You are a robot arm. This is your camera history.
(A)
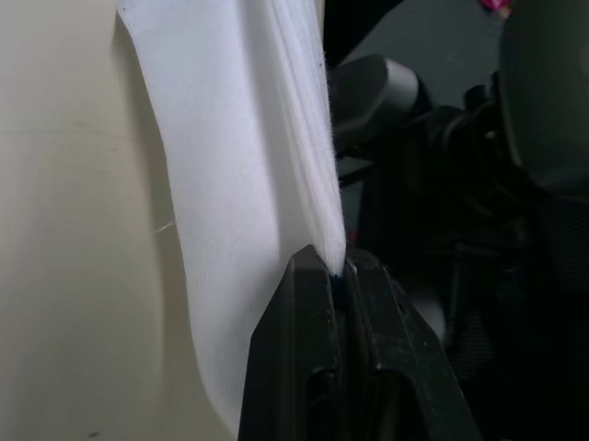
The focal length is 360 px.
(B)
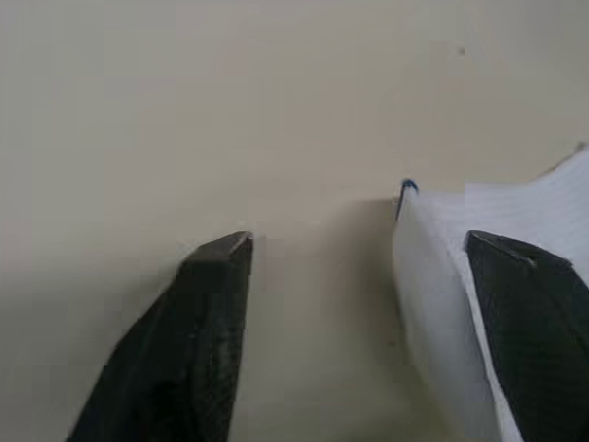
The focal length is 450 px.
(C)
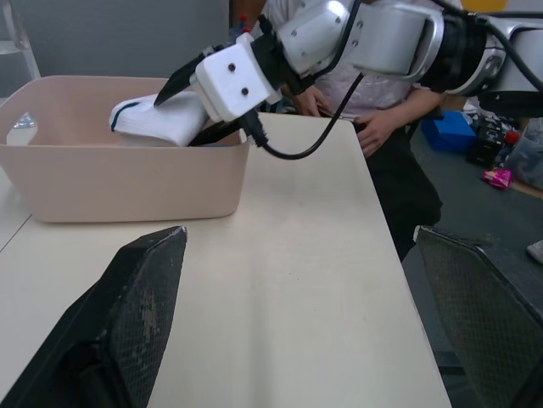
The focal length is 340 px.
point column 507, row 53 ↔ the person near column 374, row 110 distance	67 cm
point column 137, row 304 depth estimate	6 cm
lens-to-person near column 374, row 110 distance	89 cm
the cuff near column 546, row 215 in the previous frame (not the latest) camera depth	16 cm
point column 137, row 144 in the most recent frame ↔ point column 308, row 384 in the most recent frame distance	26 cm
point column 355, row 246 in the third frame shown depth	37 cm
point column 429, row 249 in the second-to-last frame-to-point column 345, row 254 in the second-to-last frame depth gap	3 cm
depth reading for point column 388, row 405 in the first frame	6 cm
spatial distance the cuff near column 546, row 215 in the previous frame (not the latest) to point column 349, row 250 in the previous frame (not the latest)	9 cm
